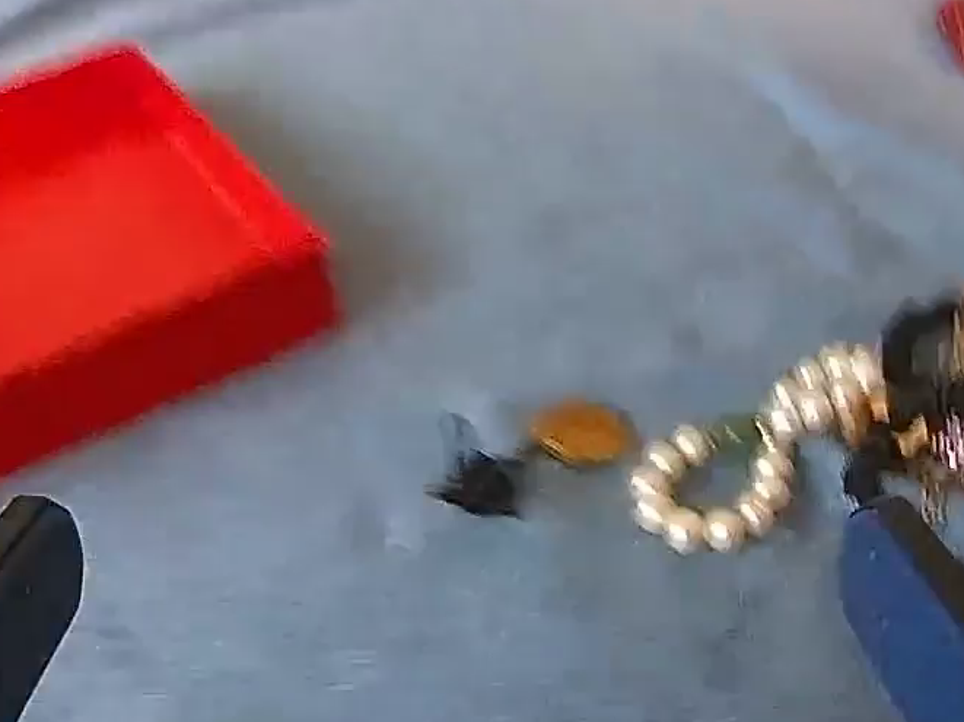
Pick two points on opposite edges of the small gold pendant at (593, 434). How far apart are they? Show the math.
Actual span ≈ 3.0 cm
Edge pixels: (528, 430), (637, 437)
Span in the image = √((637 - 528)² + (437 - 430)²) = 109 px
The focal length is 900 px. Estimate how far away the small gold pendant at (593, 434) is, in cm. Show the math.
Distance from the camera = focal length · actual span / span in the image = 900 · 3.0 / 109 = 24.8 cm
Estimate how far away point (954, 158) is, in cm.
33.8
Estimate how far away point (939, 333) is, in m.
0.237
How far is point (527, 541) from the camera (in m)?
0.212
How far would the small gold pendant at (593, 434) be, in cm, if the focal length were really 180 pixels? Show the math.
Distance from the camera = focal length · actual span / span in the image = 180 · 3.0 / 109 = 5.0 cm
